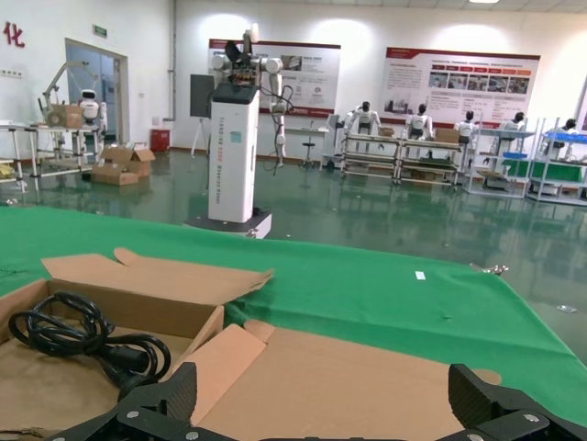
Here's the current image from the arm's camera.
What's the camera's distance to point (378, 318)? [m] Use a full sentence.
Point (378, 318) appears at a camera distance of 0.543 m.
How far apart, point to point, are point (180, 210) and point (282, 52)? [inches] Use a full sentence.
In the real scene, point (180, 210) and point (282, 52) are separated by 156.9 in, point to point.
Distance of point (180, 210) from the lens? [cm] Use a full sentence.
The range from the camera to point (180, 210) is 385.4 cm.
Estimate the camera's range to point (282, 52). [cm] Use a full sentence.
Looking through the camera, point (282, 52) is about 639.4 cm away.
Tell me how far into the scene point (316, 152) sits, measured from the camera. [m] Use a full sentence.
From the lens, point (316, 152) is about 6.708 m away.
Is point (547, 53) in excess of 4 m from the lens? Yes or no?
yes
